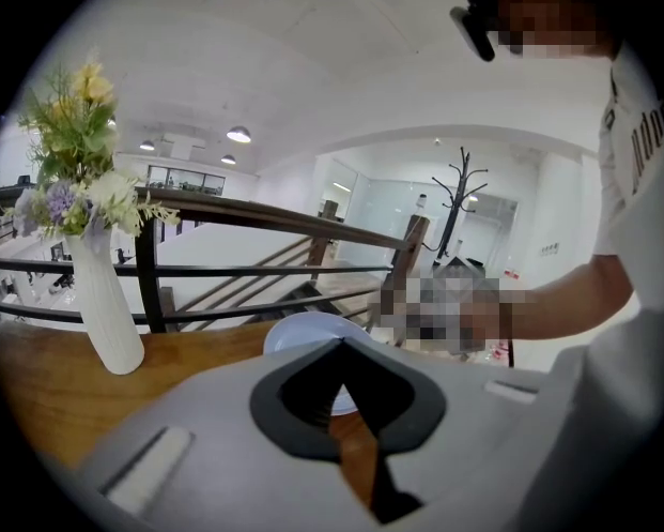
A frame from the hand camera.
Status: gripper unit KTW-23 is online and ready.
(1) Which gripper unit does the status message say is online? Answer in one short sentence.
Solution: The gripper unit online is KTW-23.
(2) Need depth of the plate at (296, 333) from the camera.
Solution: approx. 1.3 feet
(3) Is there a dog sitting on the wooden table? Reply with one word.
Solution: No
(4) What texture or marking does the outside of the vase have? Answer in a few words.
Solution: Ridges along its length
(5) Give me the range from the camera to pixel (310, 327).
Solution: approx. 1.4 feet
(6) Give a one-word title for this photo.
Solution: Tabletop
